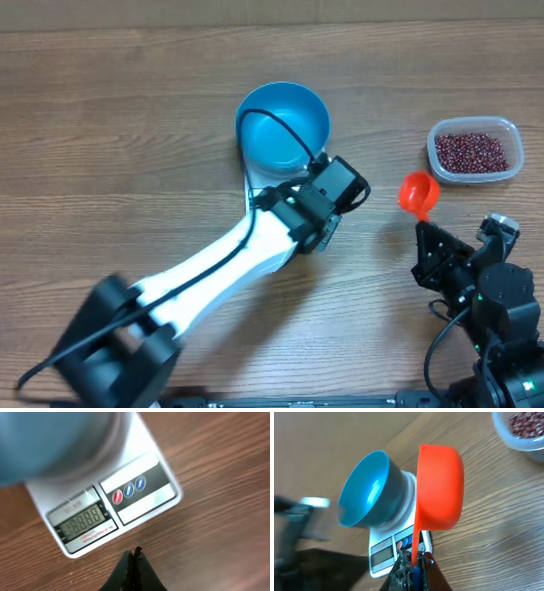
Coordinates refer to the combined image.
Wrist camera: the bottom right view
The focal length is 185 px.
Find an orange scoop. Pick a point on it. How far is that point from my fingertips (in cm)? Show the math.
Where the fingertips would meet: at (420, 561), depth ~ 9.5 cm
Orange scoop: at (439, 485), depth ~ 9.3 cm
Forward = object depth - fingertip depth = 9.3 - 9.5 = -0.2 cm
Right of the fingertips ~ 1.0 cm
Down from the fingertips ~ -3.9 cm
Total distance = sqrt(forward**2 + right**2 + down**2) = sqrt((-0.2)**2 + 1.0**2 + (-3.9)**2) = 4.0 cm
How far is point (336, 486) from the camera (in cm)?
78.4
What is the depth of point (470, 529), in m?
0.288
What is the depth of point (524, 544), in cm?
23.0
